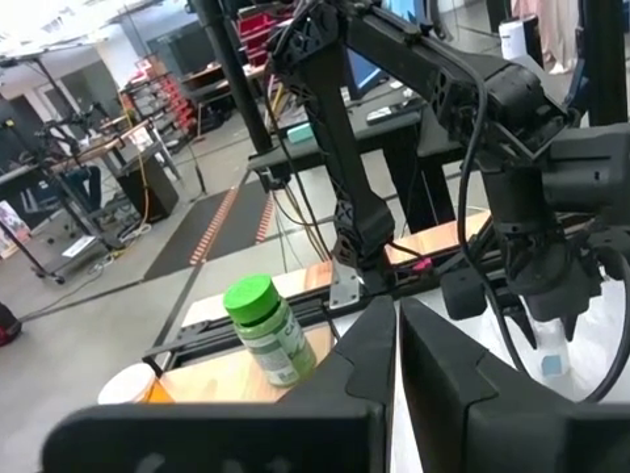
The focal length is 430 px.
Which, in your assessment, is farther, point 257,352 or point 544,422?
point 257,352

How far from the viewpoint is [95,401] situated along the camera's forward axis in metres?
2.275

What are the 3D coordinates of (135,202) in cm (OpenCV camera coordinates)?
(-167.2, -31.4, 418.5)

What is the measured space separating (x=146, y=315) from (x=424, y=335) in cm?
299.6

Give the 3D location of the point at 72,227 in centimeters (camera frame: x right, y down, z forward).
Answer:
(-238.4, -8.3, 445.5)

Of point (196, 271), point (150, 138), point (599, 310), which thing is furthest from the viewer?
point (150, 138)

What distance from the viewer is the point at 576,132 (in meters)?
0.312

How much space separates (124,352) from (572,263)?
2.660 meters

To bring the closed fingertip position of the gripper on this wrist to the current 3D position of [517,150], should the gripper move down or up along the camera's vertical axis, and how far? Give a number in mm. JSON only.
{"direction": "up", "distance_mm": 87}

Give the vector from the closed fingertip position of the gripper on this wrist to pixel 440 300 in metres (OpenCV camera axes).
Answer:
(0.162, 0.073, 0.498)

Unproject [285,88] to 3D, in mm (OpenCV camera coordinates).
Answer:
(-35, -180, 527)

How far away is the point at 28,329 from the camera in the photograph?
339.0cm

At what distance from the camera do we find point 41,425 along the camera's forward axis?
228.8 cm

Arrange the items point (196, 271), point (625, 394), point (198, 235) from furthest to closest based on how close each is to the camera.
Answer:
point (198, 235) > point (196, 271) > point (625, 394)

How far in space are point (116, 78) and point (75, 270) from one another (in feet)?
7.131

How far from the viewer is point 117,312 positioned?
302.9cm

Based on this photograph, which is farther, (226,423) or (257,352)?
(257,352)

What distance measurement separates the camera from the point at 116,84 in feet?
15.945

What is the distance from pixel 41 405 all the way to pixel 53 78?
11.070 feet

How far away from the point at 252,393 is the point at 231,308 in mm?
98

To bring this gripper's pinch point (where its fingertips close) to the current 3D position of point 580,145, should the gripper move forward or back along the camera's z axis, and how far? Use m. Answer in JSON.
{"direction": "forward", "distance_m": 0.191}

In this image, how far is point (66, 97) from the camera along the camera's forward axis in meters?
4.560

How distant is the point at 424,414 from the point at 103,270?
4.159 m

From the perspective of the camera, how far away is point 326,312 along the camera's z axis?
67.7 centimetres

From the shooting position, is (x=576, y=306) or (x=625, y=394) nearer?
(x=576, y=306)

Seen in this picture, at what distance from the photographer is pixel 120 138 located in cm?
424.4

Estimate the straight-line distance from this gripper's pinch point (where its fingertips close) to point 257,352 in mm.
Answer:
274
